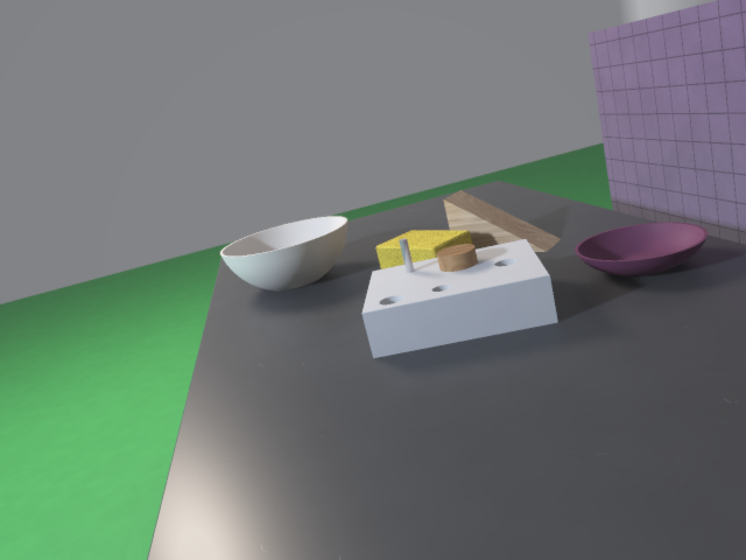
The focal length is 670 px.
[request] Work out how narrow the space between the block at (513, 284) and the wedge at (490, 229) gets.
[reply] 9.1 cm.
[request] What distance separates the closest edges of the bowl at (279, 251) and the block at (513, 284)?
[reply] 15.1 cm.
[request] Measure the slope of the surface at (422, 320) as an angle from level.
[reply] 90°.
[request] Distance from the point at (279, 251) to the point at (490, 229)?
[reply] 25.8 cm.
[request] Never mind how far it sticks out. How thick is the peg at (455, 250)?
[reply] 3.7 cm.
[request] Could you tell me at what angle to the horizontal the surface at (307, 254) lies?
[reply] 69°.
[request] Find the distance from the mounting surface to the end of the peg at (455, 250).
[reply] 1.6 cm.
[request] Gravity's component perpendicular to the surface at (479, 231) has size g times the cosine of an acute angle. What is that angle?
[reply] 90°.
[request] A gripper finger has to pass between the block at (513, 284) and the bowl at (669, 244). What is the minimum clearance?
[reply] 4.1 cm.
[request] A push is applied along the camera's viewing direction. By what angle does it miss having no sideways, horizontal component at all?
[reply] 74°.
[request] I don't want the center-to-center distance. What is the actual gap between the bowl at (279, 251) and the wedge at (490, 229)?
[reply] 13.7 cm.
